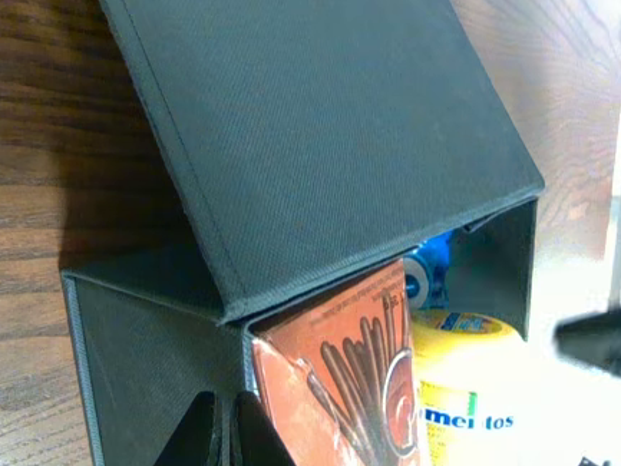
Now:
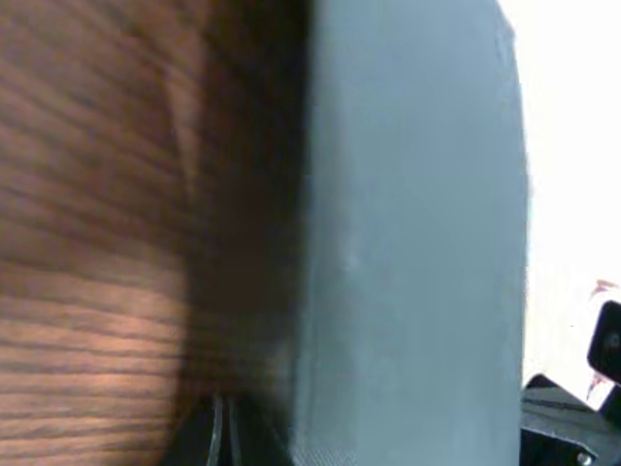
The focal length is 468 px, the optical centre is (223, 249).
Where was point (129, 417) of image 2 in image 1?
[67, 94]
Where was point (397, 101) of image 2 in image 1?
out of view
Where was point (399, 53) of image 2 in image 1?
out of view
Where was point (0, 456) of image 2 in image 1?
out of view
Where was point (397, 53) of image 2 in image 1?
out of view
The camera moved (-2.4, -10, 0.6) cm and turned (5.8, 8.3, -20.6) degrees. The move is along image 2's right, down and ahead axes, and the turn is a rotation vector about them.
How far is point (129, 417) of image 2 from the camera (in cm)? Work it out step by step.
Match in image 1: (67, 94)
Lens distortion: small
Without the rotation = (67, 94) rotated by (-5.8, -8.3, 20.6) degrees = (55, 80)
Disparity in y = 80 − 417 = -337 px
Pixels from centre = 80 − 249 = -169 px
Depth = (focal length × move down − pixels from centre × move ahead) ÷ disparity = (468 × (-10) − (-169) × 0.6) ÷ (-337) = (-4680 − (-101.4)) ÷ (-337) = -4578.6 ÷ (-337) = 13.6 cm
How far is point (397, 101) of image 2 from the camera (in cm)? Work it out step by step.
Match in image 1: out of view, so can't triangulate
Depth by eye ≈ 16.0 cm
